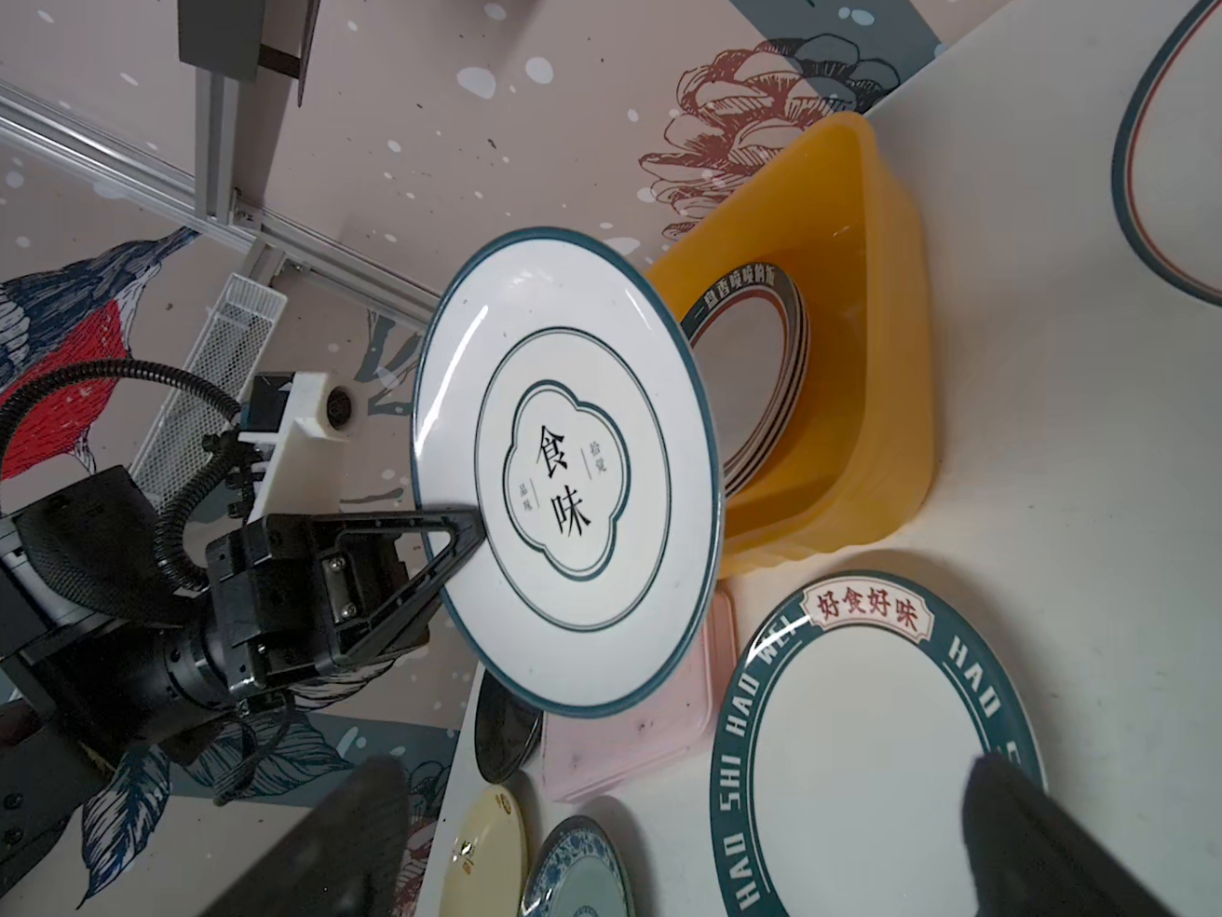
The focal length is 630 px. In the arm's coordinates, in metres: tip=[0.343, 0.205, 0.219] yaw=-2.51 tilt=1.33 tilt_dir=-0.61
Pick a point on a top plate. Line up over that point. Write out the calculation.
Top plate: at (562, 407)
Where the gripper would land: (1207, 879)
Error right in the image ≈ -0.097 m
Error up in the image ≈ 0.147 m
Image right, in the arm's axes = (cos(yaw), sin(yaw)) = (cos(-2.51), sin(-2.51)) = (-0.807, -0.590)
Image up, in the arm's axes = (-sin(yaw), cos(yaw)) = (0.590, -0.807)
Move = error right × image right + error up × image up = -0.097 × (-0.807, -0.590) + 0.147 × (0.590, -0.807) = (0.165, -0.061) m
New position = tip + move = (0.343, 0.205) + (0.165, -0.061) = (0.508, 0.144) m
Length of the move = √(0.165² + (-0.061)²) = 0.176 m
Lined up before the move (within 0.02 m)? 0.176 ≥ 0.02, so no
